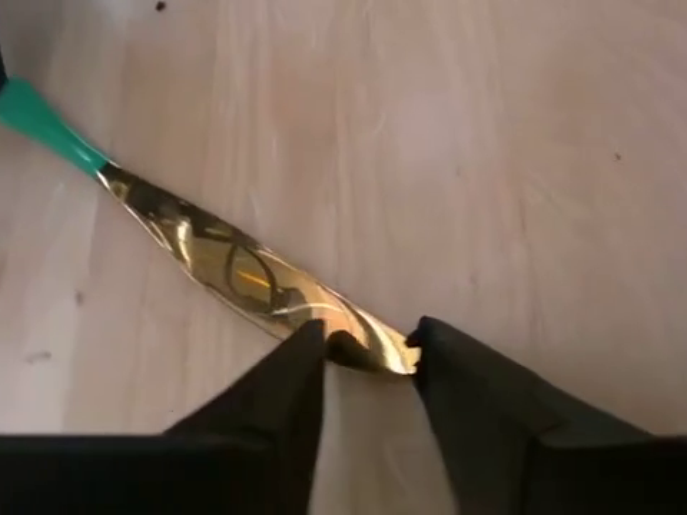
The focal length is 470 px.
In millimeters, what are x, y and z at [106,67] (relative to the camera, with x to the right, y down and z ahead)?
(-75, -60, 146)

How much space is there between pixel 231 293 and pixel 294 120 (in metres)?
0.04

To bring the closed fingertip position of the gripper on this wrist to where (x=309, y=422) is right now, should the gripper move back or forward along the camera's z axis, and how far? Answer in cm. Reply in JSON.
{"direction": "back", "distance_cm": 3.1}

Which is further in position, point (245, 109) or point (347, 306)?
point (245, 109)

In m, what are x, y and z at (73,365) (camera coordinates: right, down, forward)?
(-0.074, 0.030, 0.125)

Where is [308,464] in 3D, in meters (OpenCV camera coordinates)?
(-0.006, 0.036, 0.079)

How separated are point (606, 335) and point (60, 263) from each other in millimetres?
142

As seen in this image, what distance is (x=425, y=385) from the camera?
9.0cm

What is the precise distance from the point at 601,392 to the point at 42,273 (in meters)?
0.15

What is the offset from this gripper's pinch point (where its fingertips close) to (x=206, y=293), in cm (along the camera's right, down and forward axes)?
(-4.1, -1.1, 0.1)

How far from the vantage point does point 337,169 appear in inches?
4.09

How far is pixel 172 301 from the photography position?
0.377 ft

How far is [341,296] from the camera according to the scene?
0.316 ft

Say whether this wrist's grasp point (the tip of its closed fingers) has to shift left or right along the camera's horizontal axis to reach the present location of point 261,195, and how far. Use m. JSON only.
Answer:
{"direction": "left", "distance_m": 0.028}

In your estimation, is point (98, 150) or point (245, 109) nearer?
point (245, 109)

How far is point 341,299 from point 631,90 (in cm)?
6.7

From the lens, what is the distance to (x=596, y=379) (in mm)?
75

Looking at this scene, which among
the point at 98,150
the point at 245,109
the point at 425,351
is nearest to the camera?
the point at 425,351

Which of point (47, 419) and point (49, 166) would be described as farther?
point (49, 166)

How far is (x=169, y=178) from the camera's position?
0.12 meters

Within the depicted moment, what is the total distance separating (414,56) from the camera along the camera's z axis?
105mm

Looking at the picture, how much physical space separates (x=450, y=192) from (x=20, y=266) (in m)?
0.14

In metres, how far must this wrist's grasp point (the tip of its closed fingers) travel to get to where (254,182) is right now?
0.05

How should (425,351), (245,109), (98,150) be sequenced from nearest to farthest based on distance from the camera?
(425,351), (245,109), (98,150)

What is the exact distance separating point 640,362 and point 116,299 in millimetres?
119

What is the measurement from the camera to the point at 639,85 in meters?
0.08

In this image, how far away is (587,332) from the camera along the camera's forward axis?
0.08m
